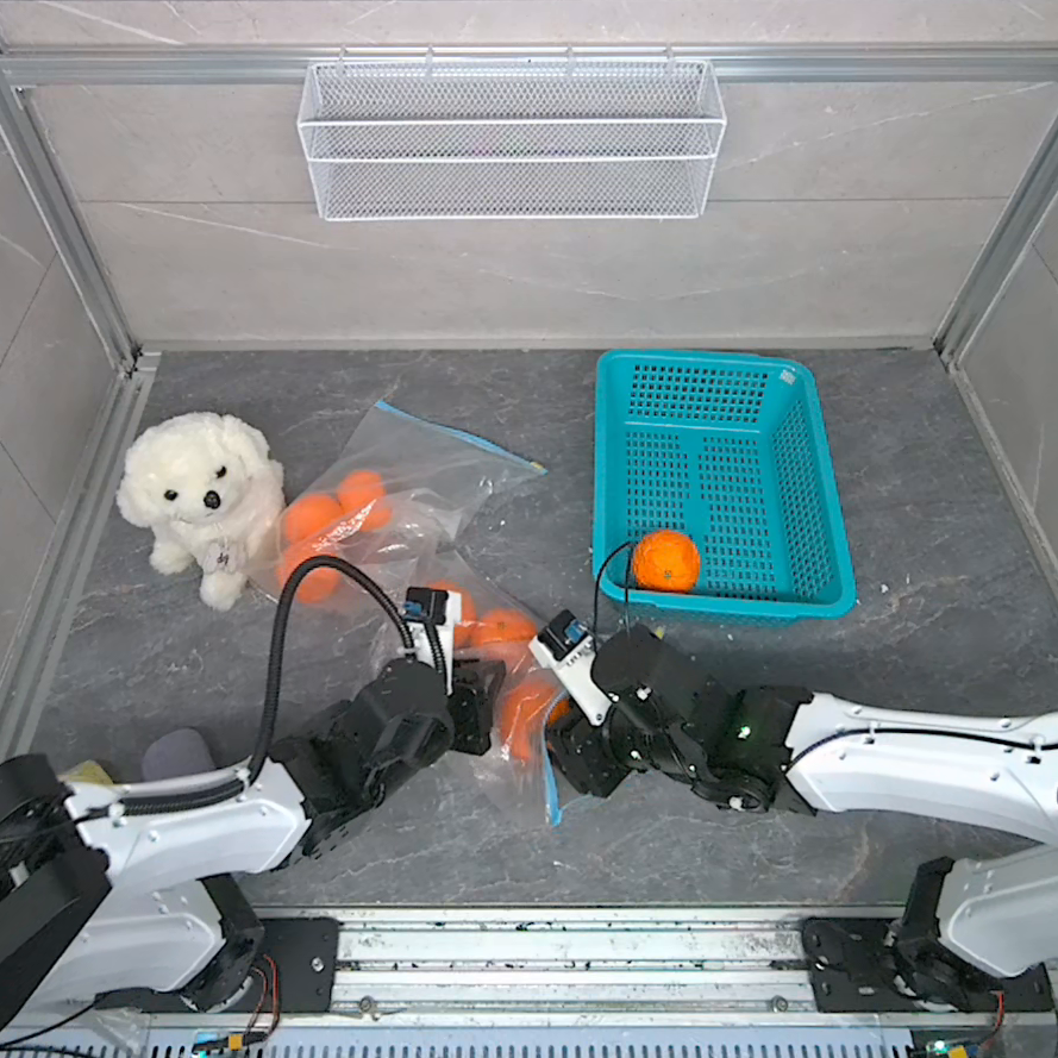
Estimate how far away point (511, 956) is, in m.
0.77
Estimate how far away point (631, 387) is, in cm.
110.6
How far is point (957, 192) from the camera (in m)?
1.08
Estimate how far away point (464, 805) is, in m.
0.84
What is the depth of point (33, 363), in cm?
103.8
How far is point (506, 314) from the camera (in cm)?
122.8
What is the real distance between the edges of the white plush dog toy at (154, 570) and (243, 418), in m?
0.23
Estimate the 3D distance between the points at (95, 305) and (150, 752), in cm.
60.9
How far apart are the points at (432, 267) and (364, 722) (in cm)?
67.7
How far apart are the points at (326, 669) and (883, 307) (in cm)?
89.4
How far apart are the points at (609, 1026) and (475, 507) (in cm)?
48.5
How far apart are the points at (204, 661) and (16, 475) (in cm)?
32.6
